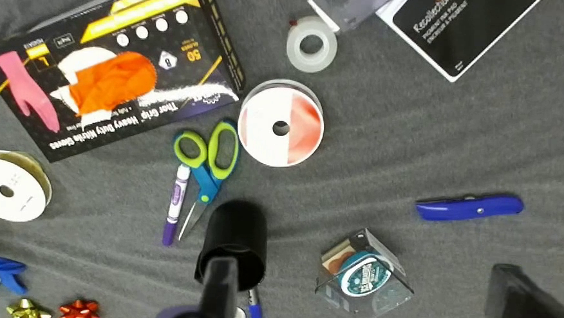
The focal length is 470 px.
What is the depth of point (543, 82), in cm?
53.9
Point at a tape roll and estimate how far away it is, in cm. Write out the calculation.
Position in the image: (311, 27)
Edges: (292, 27), (329, 64)
Span in the image = √((329 - 292)² + (64 - 27)²) = 52 px
Real span ≈ 5.5 cm
Distance from the camera = focal length · real span / span in the image = 470 · 5.5 / 52 = 49.7 cm
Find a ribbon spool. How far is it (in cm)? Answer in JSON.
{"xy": [8, 182], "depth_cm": 61.9}
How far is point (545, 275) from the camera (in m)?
0.73
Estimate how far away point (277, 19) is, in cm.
50.6
